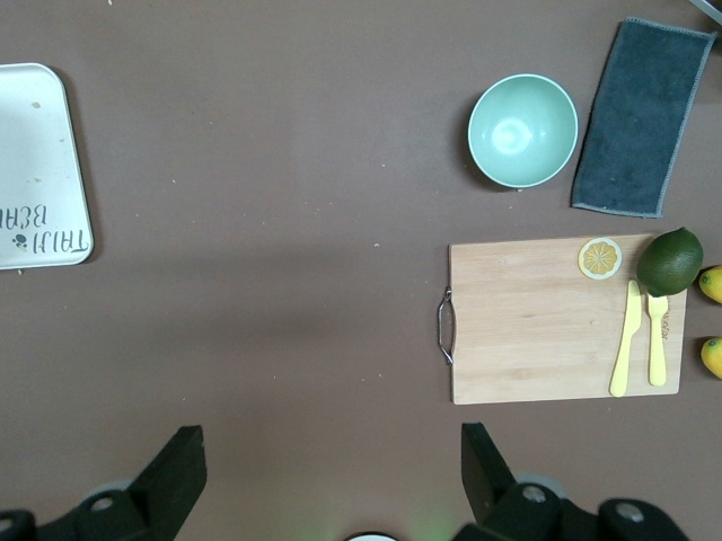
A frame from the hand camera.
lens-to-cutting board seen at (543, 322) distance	61 cm
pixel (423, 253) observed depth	61 cm
